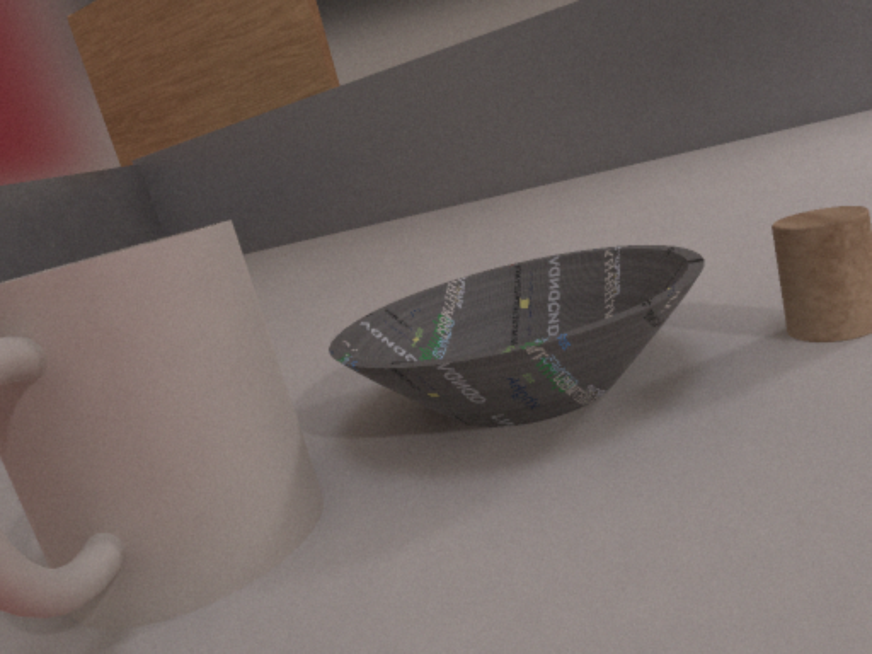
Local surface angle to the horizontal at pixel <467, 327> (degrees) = 45
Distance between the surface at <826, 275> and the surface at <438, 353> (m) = 0.144
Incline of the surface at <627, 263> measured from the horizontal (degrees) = 48
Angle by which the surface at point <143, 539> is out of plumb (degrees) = 0
